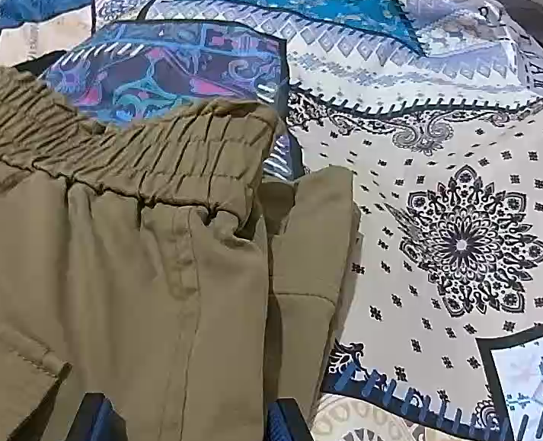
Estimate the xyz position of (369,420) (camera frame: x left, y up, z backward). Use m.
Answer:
(-0.034, -0.064, -0.142)

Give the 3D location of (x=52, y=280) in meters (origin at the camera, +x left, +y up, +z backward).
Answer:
(0.070, -0.018, -0.139)

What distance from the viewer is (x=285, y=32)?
0.393 meters

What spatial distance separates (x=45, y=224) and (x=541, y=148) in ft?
0.947

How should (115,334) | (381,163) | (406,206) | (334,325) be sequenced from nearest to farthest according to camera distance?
(115,334) < (334,325) < (406,206) < (381,163)

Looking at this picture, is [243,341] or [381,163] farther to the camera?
[381,163]

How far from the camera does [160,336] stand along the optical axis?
13.0cm

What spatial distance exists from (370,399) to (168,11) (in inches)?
14.17

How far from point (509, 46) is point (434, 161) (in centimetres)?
22.0

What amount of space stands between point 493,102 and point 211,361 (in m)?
0.340

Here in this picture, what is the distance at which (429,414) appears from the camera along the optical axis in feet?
0.532

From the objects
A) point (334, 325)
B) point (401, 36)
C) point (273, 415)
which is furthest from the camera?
point (401, 36)

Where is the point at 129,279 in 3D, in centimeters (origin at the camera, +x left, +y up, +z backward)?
(4.5, -1.8, -14.5)

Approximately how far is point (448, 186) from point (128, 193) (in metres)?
0.205

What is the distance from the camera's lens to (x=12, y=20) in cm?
63.7

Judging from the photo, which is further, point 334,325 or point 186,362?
point 334,325

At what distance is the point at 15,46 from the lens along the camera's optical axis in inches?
24.03

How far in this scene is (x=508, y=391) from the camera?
0.623ft

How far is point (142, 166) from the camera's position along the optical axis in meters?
0.177

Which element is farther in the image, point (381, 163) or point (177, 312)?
point (381, 163)

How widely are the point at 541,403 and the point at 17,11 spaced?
82.9 cm

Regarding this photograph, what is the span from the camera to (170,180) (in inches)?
6.74

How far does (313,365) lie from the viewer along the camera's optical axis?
0.458ft
